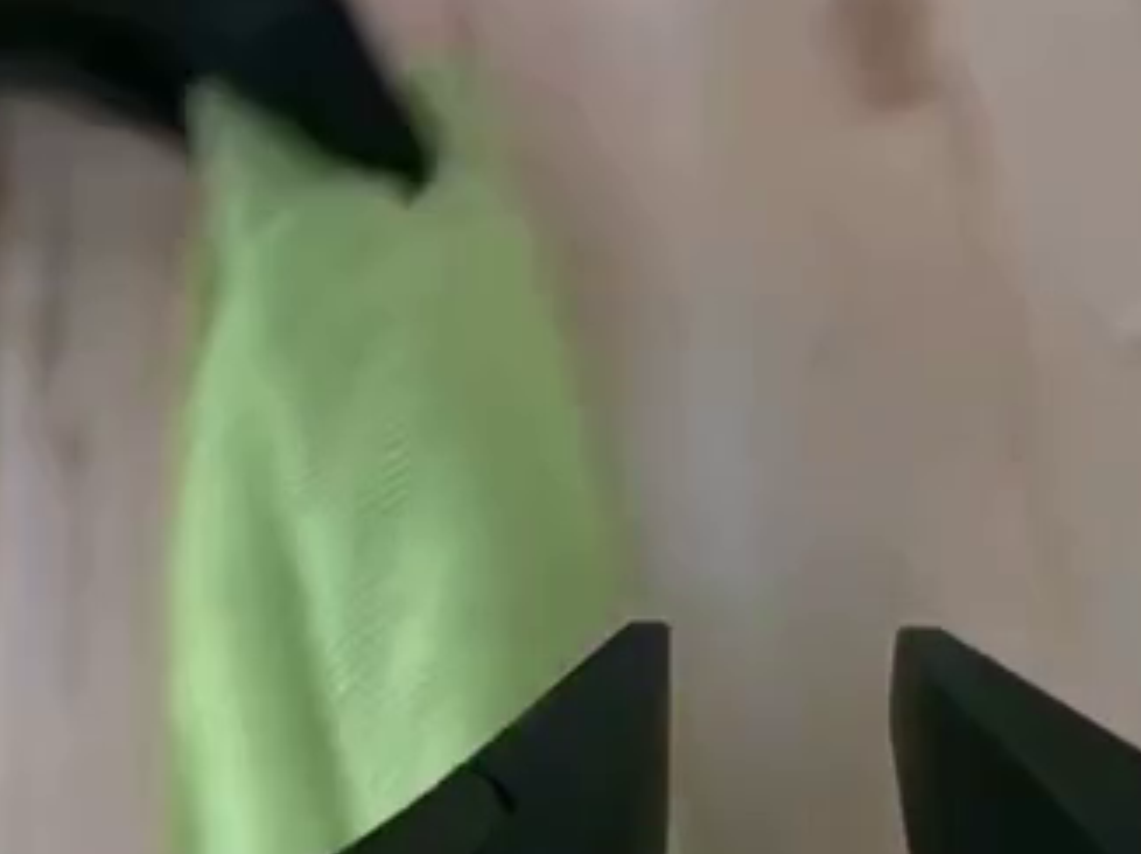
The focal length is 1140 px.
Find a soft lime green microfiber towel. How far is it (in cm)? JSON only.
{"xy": [397, 579], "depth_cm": 17.2}
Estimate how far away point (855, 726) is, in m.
0.17
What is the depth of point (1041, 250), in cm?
19.5
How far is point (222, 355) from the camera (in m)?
0.19
